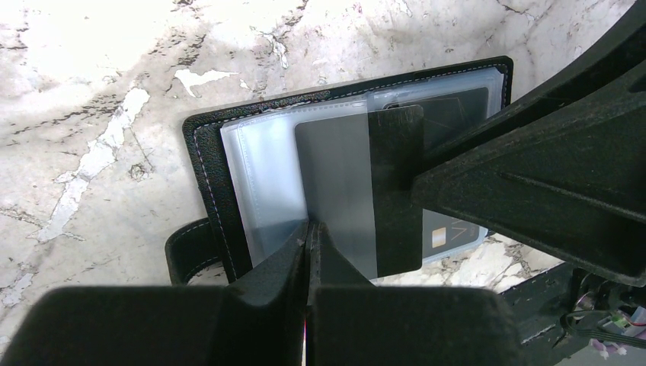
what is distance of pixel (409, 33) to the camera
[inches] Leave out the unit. 5.7
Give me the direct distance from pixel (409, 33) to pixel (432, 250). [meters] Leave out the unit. 0.108
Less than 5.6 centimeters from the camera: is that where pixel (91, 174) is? No
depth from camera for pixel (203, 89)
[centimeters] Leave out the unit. 11.9
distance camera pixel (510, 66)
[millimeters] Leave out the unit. 167
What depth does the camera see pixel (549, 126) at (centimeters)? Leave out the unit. 10.5
